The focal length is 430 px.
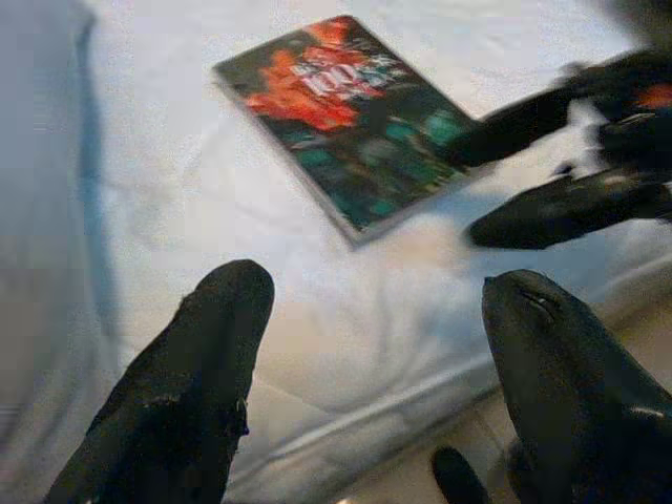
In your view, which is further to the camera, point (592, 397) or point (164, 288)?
point (164, 288)

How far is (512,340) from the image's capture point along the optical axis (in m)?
0.088

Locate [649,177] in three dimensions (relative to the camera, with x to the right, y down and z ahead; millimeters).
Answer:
(122, -31, 170)

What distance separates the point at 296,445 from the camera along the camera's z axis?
10.98 inches

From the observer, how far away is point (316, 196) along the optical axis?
305 mm

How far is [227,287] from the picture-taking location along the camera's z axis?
88mm

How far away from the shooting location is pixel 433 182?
0.317m

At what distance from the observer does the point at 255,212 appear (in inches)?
11.61

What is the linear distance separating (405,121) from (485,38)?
183mm

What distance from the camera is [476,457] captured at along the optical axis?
83.4cm

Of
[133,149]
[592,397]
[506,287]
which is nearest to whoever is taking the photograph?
[592,397]

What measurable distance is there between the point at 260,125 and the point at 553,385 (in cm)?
30.1

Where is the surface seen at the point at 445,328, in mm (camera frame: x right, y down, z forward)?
(74, 50, 302)

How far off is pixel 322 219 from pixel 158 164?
0.125 metres

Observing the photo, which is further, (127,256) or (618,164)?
(127,256)

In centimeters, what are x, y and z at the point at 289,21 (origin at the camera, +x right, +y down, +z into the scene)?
(-5.1, -23.5, 42.9)

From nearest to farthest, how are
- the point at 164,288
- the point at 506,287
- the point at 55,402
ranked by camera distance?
the point at 506,287 < the point at 55,402 < the point at 164,288

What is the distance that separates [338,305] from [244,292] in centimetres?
19.3

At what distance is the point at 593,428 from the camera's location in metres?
0.063

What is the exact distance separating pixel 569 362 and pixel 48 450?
0.190 meters

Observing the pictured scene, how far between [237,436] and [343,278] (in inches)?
8.14

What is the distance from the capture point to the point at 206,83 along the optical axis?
0.360 m

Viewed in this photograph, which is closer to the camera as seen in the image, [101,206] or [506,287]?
[506,287]
